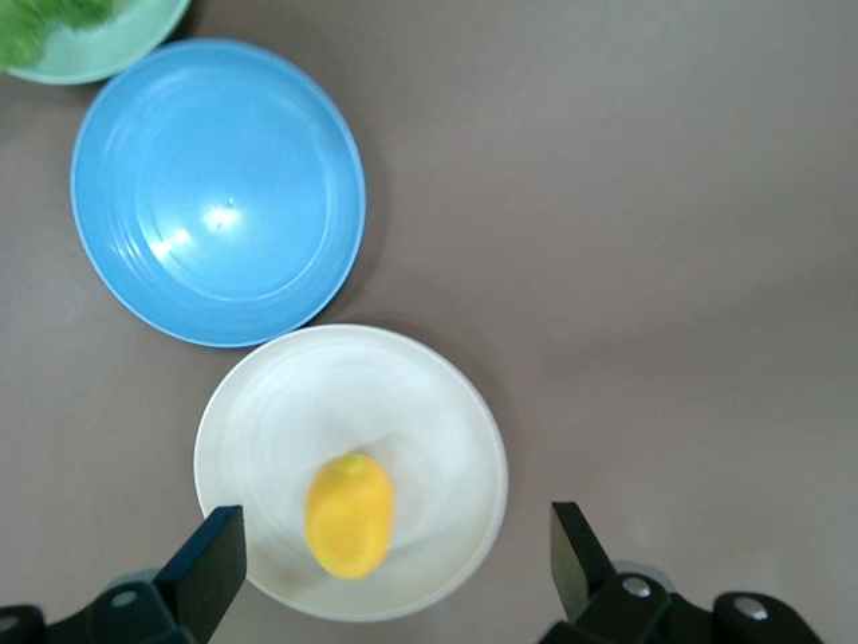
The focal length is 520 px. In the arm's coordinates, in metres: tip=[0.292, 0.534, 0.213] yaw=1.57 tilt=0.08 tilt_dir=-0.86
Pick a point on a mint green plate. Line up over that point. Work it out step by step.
Mint green plate: pixel (87, 54)
Spot straight below the gripper: (431, 364)
Offset right in the picture ≈ -0.223 m
Offset up in the picture ≈ 0.206 m
Picture right, in the arm's axes = (cos(yaw), sin(yaw)) = (cos(1.57), sin(1.57)) = (0.001, 1.000)
Picture up, in the arm's axes = (-sin(yaw), cos(yaw)) = (-1.000, 0.001)
Move = offset right · picture right + offset up · picture up = -0.223 · (0.001, 1.000) + 0.206 · (-1.000, 0.001) = (-0.206, -0.223) m
Target = tip + move = (0.292, 0.534) + (-0.206, -0.223) = (0.086, 0.311) m
Length of the move = √((-0.206)² + (-0.223)²) = 0.304 m
Lined up before the move (within 0.02 m)? 0.304 ≥ 0.02, so no
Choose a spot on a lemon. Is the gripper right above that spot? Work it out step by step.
Lemon: pixel (350, 497)
Spot straight below the gripper: (431, 364)
Offset right in the picture ≈ -0.052 m
Offset up in the picture ≈ -0.083 m
Picture right, in the arm's axes = (cos(yaw), sin(yaw)) = (cos(1.57), sin(1.57)) = (0.001, 1.000)
Picture up, in the arm's axes = (-sin(yaw), cos(yaw)) = (-1.000, 0.001)
Move = offset right · picture right + offset up · picture up = -0.052 · (0.001, 1.000) + (-0.083) · (-1.000, 0.001) = (0.083, -0.052) m
Target = tip + move = (0.292, 0.534) + (0.083, -0.052) = (0.375, 0.482) m
Length of the move = √(0.083² + (-0.052)²) = 0.098 m
Lined up (within 0.02 m)? 0.098 ≥ 0.02, so no
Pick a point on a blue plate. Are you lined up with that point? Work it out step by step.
Blue plate: pixel (219, 193)
Spot straight below the gripper: (431, 364)
Offset right in the picture ≈ -0.146 m
Offset up in the picture ≈ 0.116 m
Picture right, in the arm's axes = (cos(yaw), sin(yaw)) = (cos(1.57), sin(1.57)) = (0.001, 1.000)
Picture up, in the arm's axes = (-sin(yaw), cos(yaw)) = (-1.000, 0.001)
Move = offset right · picture right + offset up · picture up = -0.146 · (0.001, 1.000) + 0.116 · (-1.000, 0.001) = (-0.116, -0.146) m
Target = tip + move = (0.292, 0.534) + (-0.116, -0.146) = (0.176, 0.388) m
Length of the move = √((-0.116)² + (-0.146)²) = 0.186 m
Lined up (within 0.02 m)? 0.186 ≥ 0.02, so no
